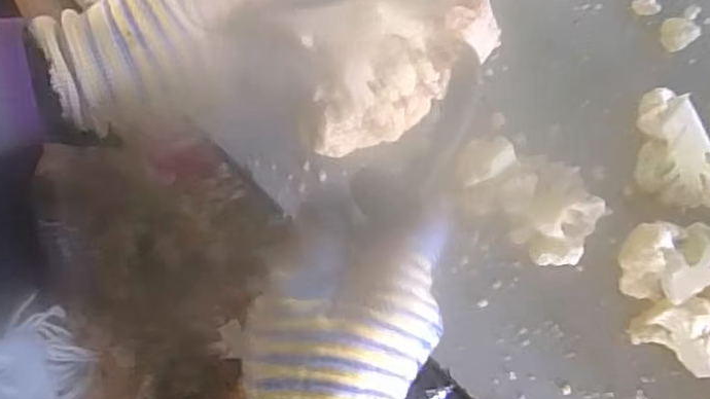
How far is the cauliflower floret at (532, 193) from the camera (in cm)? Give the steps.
Opposite edges: (460, 156), (594, 231)
Physical size ≈ 7.7 cm
Size in pixels = √((594 − 460)² + (231 − 156)²) = 154 px
Focal length ≈ 660 px
Distance from the camera = focal length × physical size / size in pixels = 660 × 7.7 / 154 = 33.0 cm
